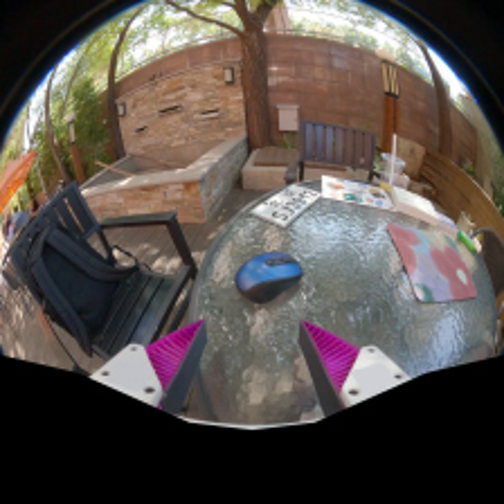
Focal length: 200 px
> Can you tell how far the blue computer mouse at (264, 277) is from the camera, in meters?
Estimated at 0.237 meters.
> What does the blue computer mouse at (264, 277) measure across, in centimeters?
The blue computer mouse at (264, 277): about 5.8 centimeters.
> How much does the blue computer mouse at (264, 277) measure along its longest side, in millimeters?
It comes to about 81 millimeters.
